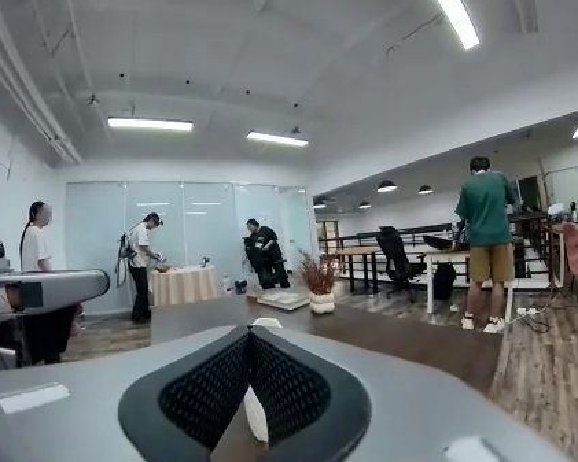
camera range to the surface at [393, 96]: 3.24 meters
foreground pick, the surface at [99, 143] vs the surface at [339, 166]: the surface at [99, 143]
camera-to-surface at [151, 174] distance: 3.16 meters
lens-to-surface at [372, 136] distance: 3.75 meters
